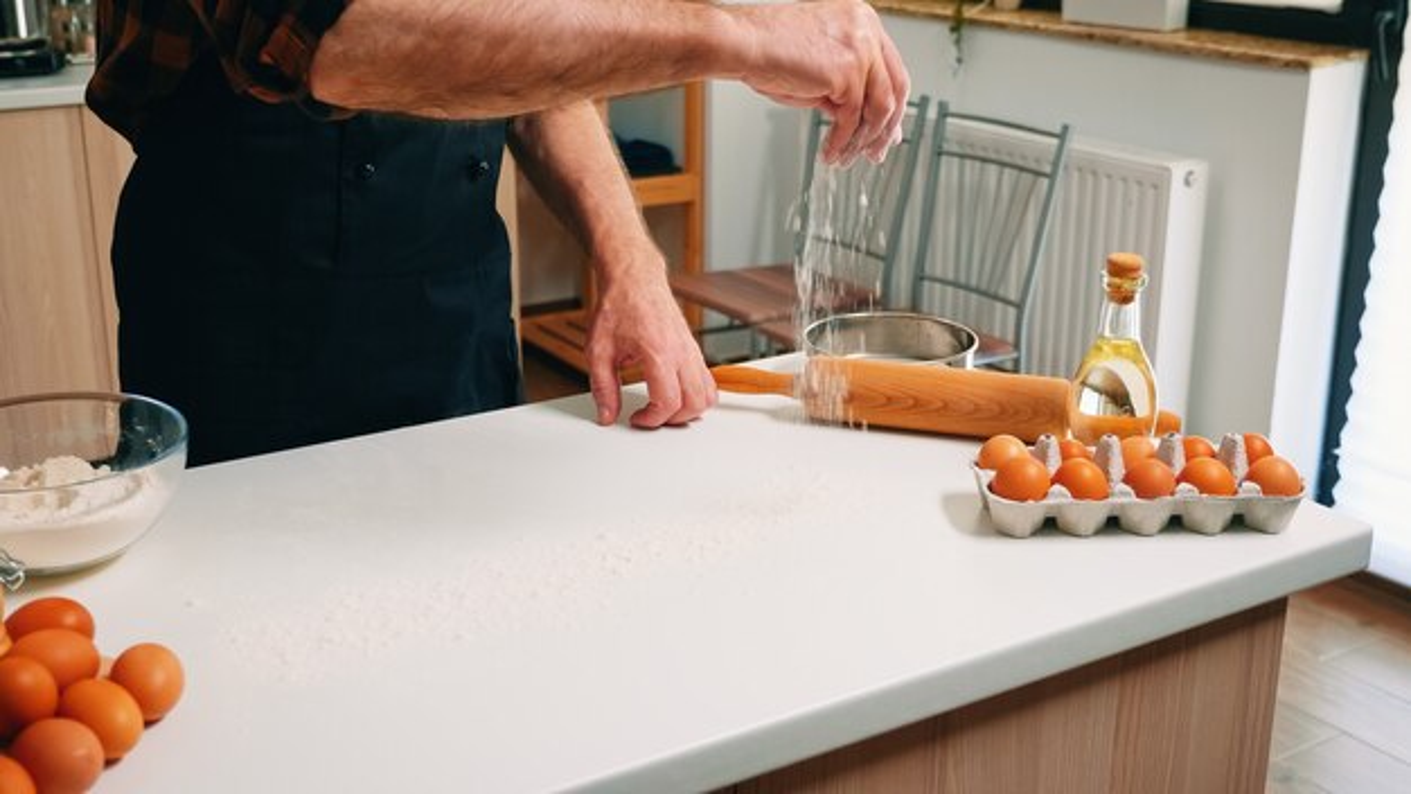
Query: How wide does the hand have to open to take the wooden rolling pin?
Result: 5 cm
Query: Measure the brown egg @ (104, 713) for me, longest side.
Result: 5 cm
Query: How much length does the wooden rolling pin have?
Result: 39 cm
Query: Of the stainless steel bowl @ (893, 339) and the egg carton, name the bigger one.
Result: the egg carton
Query: Which has more distance from the camera: the wooden rolling pin or the brown egg @ (104, 713)?
Result: the wooden rolling pin
